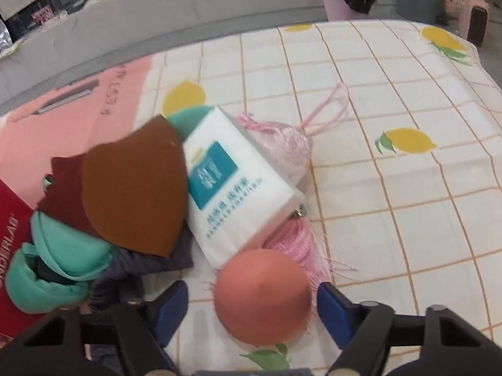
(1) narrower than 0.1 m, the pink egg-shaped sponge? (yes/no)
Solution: yes
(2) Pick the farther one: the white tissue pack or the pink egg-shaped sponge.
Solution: the white tissue pack
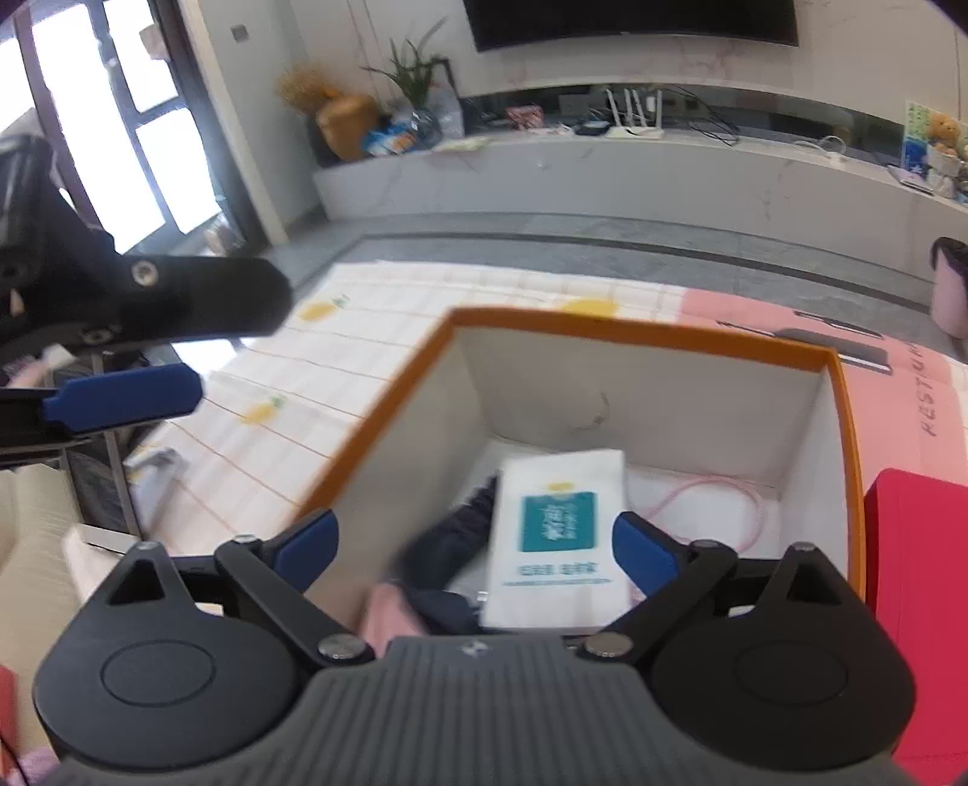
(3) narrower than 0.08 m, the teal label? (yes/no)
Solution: yes
